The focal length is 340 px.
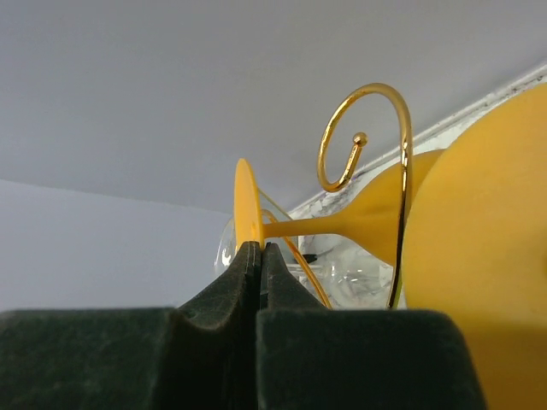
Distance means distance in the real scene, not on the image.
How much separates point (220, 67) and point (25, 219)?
1.863 ft

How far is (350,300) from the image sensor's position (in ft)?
2.00

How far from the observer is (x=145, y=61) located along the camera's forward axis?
0.39 meters

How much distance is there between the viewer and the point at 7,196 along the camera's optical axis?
0.68m

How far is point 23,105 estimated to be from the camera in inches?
17.95

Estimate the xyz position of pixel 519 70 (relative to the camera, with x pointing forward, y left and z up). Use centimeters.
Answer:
(41.0, -30.1, 17.0)

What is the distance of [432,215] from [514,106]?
0.098 ft

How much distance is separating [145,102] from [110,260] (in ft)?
1.40

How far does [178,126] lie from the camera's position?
20.39 inches

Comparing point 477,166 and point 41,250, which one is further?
point 41,250

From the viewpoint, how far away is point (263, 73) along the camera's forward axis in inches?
16.21

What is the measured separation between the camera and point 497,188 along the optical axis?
0.07 meters

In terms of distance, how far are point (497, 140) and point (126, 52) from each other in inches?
15.79

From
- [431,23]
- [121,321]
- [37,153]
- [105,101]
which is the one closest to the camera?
[121,321]

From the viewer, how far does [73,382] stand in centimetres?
2.9

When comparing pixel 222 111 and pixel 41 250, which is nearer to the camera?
pixel 222 111

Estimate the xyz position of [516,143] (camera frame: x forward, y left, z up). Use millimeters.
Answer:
(71, -51, 14)

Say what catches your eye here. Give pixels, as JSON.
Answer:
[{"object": "gold curl", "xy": [389, 96]}, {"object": "yellow bowl", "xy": [479, 257]}]
